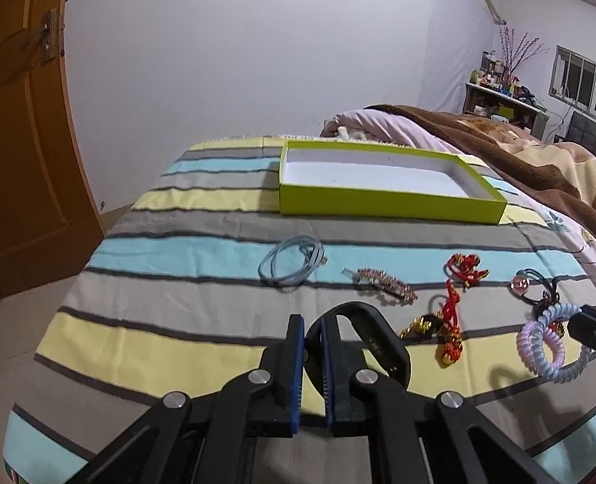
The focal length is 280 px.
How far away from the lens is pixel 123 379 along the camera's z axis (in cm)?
13.4

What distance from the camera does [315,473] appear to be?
0.10m

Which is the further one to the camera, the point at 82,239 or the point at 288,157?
the point at 82,239

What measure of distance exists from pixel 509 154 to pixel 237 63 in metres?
1.14

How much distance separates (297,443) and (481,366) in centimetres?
13.2

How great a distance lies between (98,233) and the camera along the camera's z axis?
32.58 inches

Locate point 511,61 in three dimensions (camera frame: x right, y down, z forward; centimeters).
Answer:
(194.8, -172.2, 156.3)

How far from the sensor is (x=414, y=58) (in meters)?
1.44

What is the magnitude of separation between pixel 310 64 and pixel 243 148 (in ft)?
3.53

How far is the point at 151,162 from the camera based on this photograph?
3.676 ft

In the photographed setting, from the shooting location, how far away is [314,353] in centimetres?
11.8

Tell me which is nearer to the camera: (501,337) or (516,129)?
(501,337)

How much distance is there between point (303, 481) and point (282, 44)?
1447 millimetres

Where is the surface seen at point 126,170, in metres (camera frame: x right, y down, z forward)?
(-0.798, -0.334, 1.072)

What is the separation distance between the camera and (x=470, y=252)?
0.797 ft

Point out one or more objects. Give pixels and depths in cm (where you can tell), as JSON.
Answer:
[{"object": "pink beaded hair clip", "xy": [387, 286], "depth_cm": 20.5}, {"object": "light blue cord bracelet", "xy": [291, 263]}, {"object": "black wristband", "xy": [378, 346]}, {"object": "green box", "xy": [387, 202], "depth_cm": 27.2}, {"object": "striped bedspread", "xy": [171, 346], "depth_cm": 16.0}]

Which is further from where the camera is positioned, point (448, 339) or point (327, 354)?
point (448, 339)

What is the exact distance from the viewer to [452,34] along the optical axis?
1.44m
